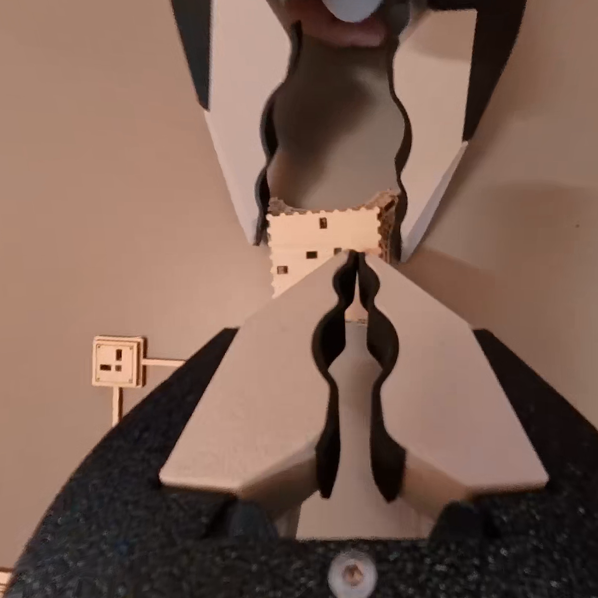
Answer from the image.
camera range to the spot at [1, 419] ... 23.6 centimetres
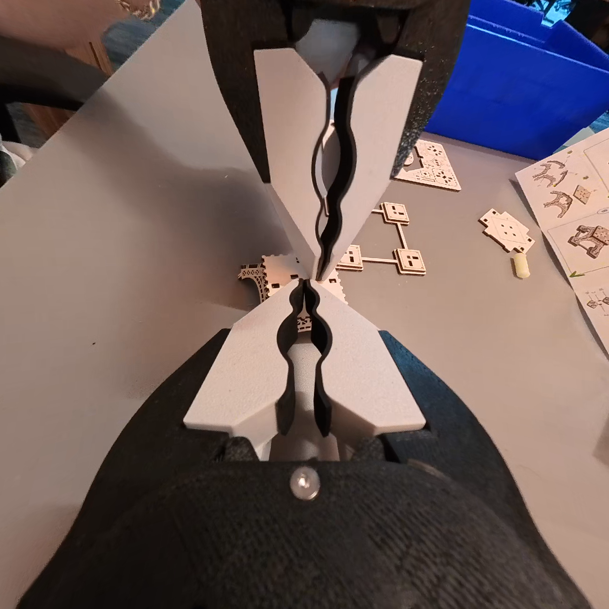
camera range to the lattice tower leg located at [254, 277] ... 17.0 centimetres
